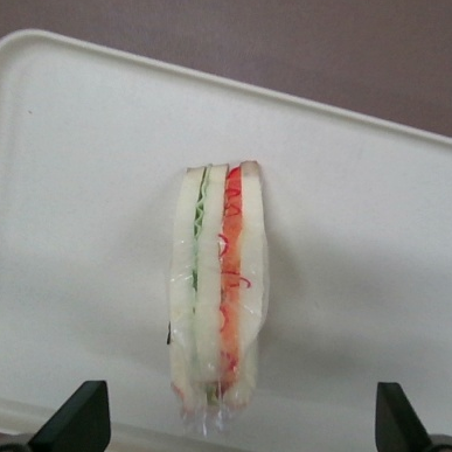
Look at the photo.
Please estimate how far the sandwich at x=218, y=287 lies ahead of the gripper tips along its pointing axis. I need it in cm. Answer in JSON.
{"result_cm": 7.3}

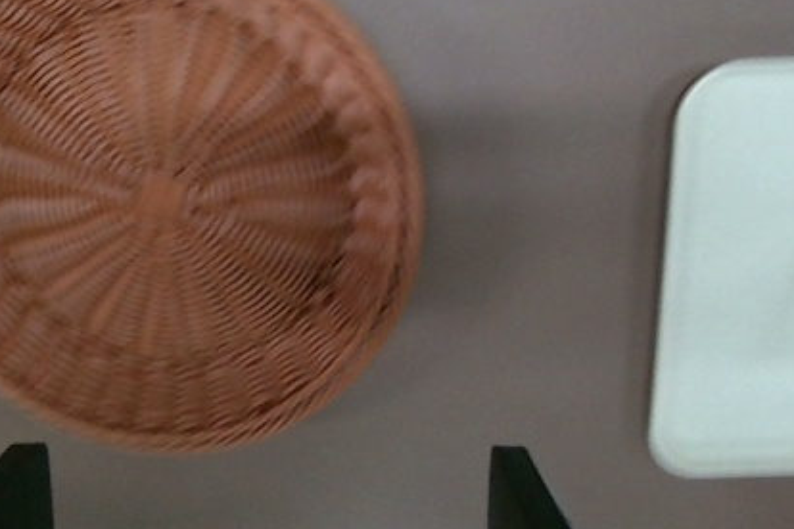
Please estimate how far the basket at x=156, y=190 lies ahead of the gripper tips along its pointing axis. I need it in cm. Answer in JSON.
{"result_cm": 28.4}

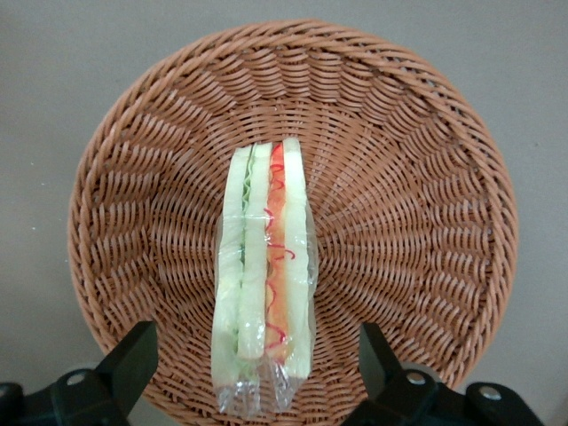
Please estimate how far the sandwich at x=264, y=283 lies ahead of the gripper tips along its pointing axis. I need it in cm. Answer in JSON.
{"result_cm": 1.5}

